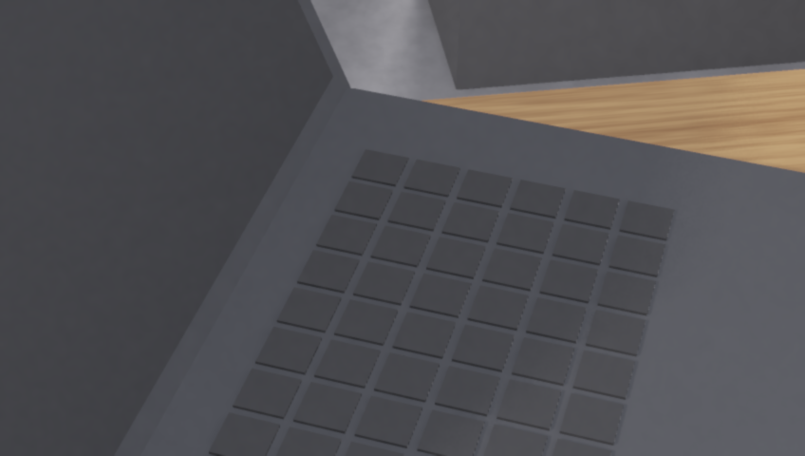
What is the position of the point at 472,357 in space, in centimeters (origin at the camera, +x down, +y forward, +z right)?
(4.0, 48.0, 2.1)

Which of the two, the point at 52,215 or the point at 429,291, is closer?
the point at 52,215

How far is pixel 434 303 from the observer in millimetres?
498

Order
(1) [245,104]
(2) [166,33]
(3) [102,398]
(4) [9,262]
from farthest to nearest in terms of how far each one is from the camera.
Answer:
(1) [245,104]
(2) [166,33]
(3) [102,398]
(4) [9,262]

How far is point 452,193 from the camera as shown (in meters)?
0.542

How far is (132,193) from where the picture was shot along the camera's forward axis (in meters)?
0.460

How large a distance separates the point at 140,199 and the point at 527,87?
5.598 feet

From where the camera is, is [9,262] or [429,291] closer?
[9,262]

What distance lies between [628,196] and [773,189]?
51 mm

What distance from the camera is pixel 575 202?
0.537m

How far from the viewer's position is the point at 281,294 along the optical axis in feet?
1.646

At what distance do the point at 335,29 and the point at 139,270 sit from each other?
71.21 inches

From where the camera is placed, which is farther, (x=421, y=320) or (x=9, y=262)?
(x=421, y=320)

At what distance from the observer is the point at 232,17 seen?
1.708 ft

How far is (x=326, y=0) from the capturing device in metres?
2.301

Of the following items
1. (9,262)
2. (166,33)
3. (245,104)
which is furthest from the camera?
(245,104)

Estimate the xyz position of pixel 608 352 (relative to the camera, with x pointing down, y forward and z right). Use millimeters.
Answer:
(39, 484, 64)

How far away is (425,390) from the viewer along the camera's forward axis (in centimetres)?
46.9

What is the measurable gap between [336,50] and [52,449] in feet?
5.950

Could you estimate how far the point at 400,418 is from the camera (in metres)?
0.461

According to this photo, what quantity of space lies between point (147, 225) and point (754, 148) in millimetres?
240

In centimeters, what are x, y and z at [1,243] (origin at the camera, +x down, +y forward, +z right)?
(0.4, 40.7, -10.4)

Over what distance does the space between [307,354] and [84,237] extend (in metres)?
0.082
